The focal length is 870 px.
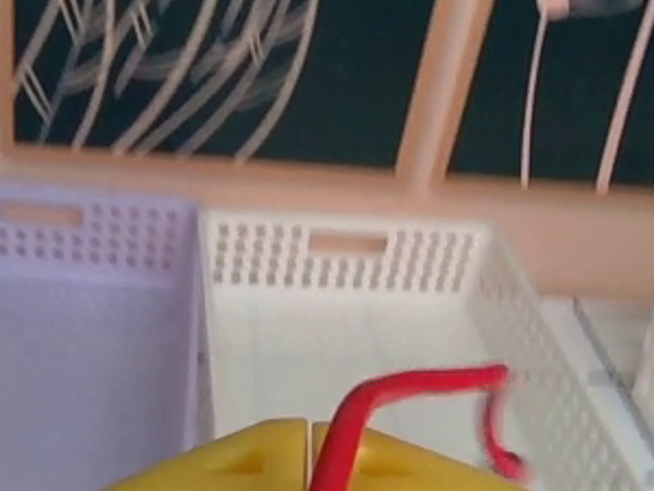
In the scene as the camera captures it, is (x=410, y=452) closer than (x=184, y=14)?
Yes

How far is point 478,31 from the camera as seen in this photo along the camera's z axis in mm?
653

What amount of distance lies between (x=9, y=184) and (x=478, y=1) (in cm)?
38.7

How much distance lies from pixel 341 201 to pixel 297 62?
0.443ft

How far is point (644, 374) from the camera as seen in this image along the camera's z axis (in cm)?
69.7

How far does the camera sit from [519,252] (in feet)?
2.583

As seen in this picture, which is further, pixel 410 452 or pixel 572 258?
pixel 572 258

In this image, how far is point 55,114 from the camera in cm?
64.6

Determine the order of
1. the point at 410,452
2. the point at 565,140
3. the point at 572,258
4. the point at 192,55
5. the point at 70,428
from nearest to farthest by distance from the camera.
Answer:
the point at 410,452
the point at 70,428
the point at 192,55
the point at 565,140
the point at 572,258

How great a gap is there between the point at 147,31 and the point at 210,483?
57.9cm

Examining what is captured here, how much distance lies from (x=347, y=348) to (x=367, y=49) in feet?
0.774

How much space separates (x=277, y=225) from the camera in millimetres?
695

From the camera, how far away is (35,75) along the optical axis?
2.047ft

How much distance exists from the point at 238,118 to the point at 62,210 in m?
0.158

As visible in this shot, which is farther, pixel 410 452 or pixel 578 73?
pixel 578 73

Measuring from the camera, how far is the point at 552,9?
0.651m

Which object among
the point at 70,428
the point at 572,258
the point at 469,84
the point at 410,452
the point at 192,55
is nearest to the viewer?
the point at 410,452

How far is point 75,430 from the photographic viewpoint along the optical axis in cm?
58.7

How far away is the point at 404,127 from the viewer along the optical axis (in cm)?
69.5

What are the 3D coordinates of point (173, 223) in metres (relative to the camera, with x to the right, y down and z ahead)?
(-0.124, -0.018, 0.691)

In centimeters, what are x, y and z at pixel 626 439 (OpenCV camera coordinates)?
(22.5, 14.4, 67.7)

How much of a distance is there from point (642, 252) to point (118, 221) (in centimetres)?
47.2

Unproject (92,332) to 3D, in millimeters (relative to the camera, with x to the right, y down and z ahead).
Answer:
(-179, 66, 662)
